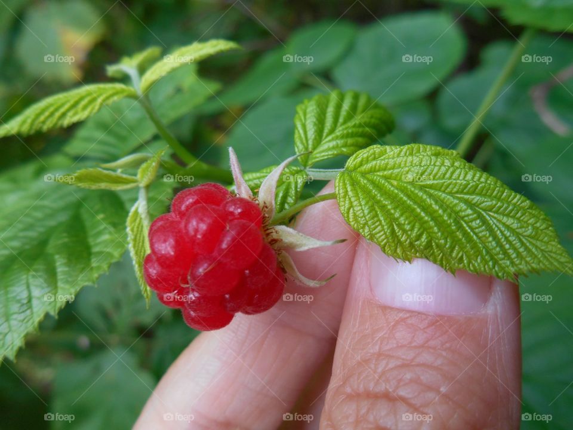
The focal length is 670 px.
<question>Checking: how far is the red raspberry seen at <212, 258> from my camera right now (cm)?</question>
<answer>7</answer>
